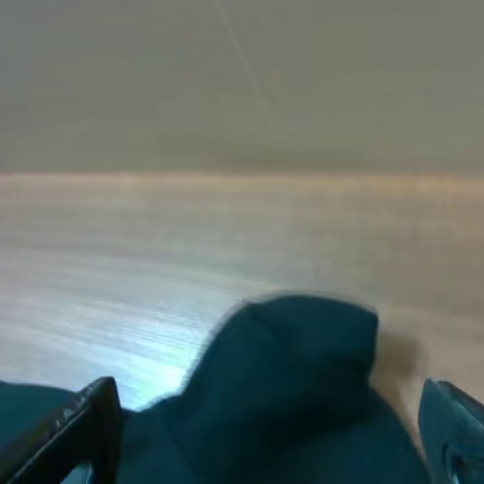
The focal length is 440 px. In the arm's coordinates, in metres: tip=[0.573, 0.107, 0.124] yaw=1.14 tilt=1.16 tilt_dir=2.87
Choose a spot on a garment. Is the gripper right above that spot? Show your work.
Garment: at (277, 417)
Where the gripper would land: below the image
Offset right in the image ≈ -0.037 m
Offset up in the image ≈ 0.032 m
Image right, in the arm's axes = (cos(yaw), sin(yaw)) = (cos(1.14), sin(1.14)) = (0.418, 0.909)
Image up, in the arm's axes = (-sin(yaw), cos(yaw)) = (-0.909, 0.418)
Move = offset right × image right + offset up × image up = -0.037 × (0.418, 0.909) + 0.032 × (-0.909, 0.418) = (-0.045, -0.020) m
Target = tip + move = (0.573, 0.107) + (-0.045, -0.020) = (0.528, 0.087) m
Length of the move = √((-0.045)² + (-0.020)²) = 0.049 m
Lined up (within 0.02 m)? 0.049 ≥ 0.02, so no
